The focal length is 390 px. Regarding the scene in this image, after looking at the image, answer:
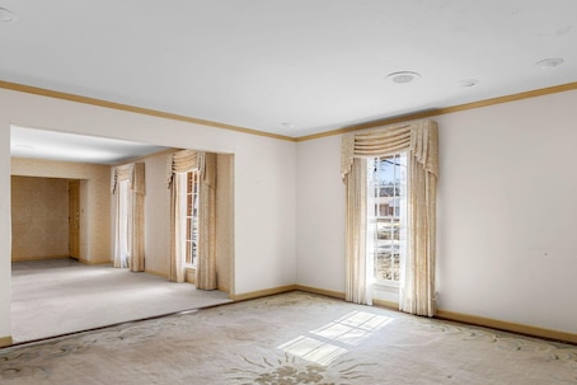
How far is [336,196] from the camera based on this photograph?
6019mm

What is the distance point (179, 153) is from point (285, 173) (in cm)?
238

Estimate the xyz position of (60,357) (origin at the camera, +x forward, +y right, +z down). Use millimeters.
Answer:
(3802, -2084, 1527)

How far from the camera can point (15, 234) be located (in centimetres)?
1149

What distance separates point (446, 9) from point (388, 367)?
112 inches

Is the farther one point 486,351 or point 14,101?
point 14,101

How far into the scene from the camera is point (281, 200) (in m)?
6.54

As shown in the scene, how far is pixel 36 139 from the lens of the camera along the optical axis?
735cm

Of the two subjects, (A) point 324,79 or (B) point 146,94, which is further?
(B) point 146,94

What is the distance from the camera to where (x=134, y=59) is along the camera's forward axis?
3454 millimetres

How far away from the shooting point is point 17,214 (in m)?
11.5

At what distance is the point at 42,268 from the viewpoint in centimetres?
990

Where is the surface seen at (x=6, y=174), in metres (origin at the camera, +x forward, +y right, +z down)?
(4.22, -2.82, -0.18)

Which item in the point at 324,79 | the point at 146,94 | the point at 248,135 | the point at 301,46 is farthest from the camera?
the point at 248,135

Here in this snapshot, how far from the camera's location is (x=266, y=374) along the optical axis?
10.7ft

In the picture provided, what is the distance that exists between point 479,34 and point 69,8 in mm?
2800

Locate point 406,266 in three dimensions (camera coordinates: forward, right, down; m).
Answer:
(5.01, 1.58, 0.98)

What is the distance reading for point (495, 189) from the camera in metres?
4.26

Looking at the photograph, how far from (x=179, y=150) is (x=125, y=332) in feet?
13.3

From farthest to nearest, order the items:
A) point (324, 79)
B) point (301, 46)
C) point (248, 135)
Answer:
point (248, 135) → point (324, 79) → point (301, 46)

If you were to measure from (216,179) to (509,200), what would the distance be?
15.5 feet

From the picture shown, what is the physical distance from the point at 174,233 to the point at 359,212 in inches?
156

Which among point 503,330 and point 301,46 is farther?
point 503,330
